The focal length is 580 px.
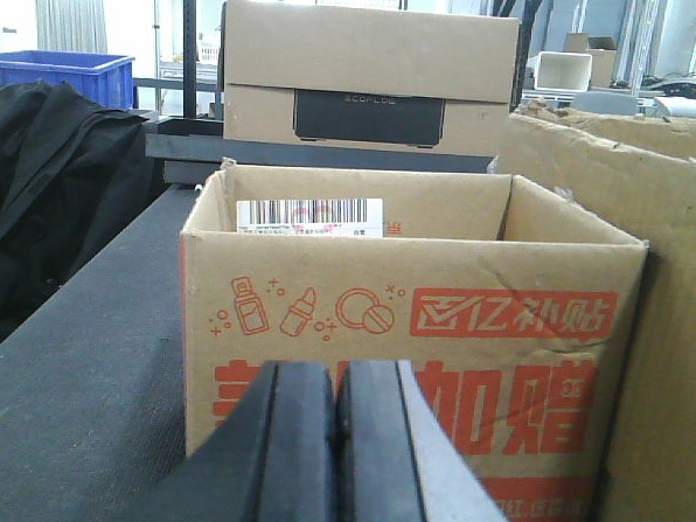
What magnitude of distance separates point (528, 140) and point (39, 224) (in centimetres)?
93.3

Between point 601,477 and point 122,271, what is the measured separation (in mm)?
489

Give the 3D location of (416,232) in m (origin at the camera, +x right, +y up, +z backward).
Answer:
(0.050, 0.021, -0.421)

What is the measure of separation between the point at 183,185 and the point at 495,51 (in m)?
0.56

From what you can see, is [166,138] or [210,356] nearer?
[210,356]

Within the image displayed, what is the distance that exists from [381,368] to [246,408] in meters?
0.02

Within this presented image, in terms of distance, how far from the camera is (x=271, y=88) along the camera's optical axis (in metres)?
0.92

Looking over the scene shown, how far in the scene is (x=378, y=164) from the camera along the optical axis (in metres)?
0.96

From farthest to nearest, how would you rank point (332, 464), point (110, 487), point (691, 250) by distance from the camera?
point (110, 487), point (691, 250), point (332, 464)

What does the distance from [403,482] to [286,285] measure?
0.19 meters

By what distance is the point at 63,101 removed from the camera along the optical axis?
3.409 ft

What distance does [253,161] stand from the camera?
0.94 metres

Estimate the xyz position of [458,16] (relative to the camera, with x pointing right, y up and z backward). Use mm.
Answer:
(171, 379, -891)

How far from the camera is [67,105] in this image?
104.0cm

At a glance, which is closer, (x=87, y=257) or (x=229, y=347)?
(x=229, y=347)

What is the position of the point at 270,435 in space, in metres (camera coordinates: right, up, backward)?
(-0.011, -0.024, -0.080)

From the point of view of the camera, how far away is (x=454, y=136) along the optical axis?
3.228ft

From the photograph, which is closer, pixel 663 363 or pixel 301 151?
pixel 663 363

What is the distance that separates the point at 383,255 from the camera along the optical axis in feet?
0.84

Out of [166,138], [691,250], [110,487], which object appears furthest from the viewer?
[166,138]

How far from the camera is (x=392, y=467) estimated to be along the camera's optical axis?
2.96 inches

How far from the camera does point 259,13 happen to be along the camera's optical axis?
0.87m

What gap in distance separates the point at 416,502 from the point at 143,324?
0.47 meters
